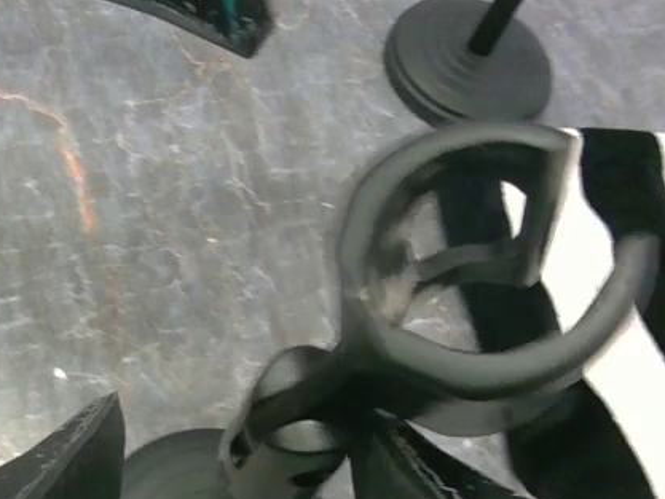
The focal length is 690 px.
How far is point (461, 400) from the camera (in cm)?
9.6
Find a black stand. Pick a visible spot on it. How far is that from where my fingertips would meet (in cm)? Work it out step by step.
Where the fingertips would meet: at (234, 409), depth ≈ 15.0 cm
Black stand: at (468, 66), depth ≈ 42.4 cm
Ahead = object depth - fingertip depth = 42.4 - 15.0 = 27.4 cm
Right of the fingertips ≈ 14.1 cm
Down from the fingertips ≈ -18.1 cm
Distance = √(ahead² + right² + down²) = √(27.4² + 14.1² + (-18.1)²) = 35.7 cm
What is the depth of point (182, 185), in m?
0.379
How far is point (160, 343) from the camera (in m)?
0.340
